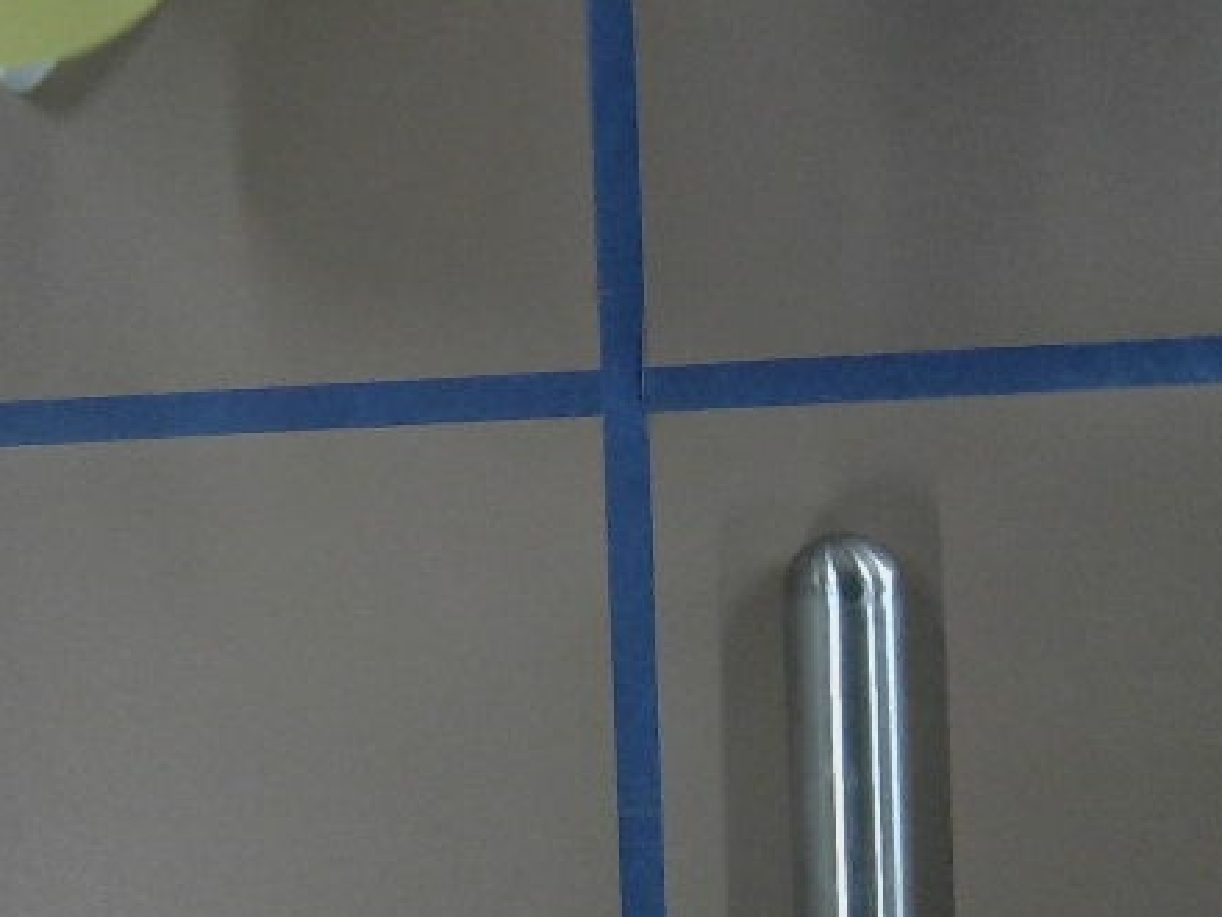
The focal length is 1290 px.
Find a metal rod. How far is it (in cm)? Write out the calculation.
Location: (848, 593)
Edge pixels: (801, 879), (909, 875)
Size in pixels = √((909 - 801)² + (879 - 875)²) = 108 px
True size ≈ 2.2 cm
Depth = focal length · true size / size in pixels = 1290 · 2.2 / 108 = 26.3 cm
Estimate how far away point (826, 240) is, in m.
0.27
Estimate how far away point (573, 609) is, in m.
0.28
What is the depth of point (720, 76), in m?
0.27
